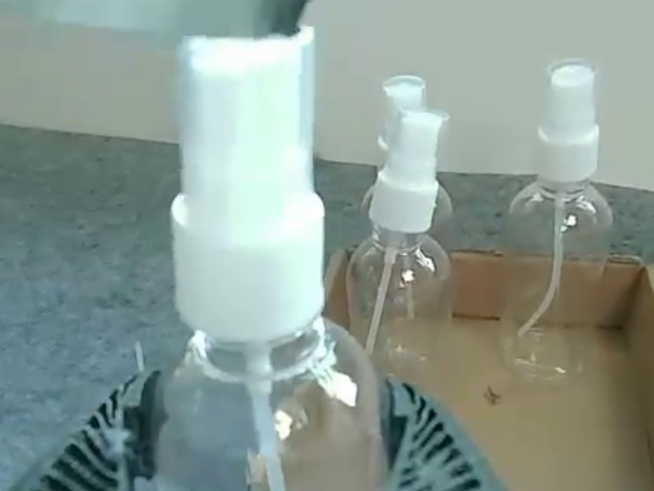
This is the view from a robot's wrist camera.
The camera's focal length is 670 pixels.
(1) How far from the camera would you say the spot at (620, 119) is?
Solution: 42.8 centimetres
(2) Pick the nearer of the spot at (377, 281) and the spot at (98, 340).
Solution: the spot at (377, 281)
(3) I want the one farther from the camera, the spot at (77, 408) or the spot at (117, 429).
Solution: the spot at (77, 408)
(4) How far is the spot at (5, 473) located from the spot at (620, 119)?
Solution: 39.8 centimetres
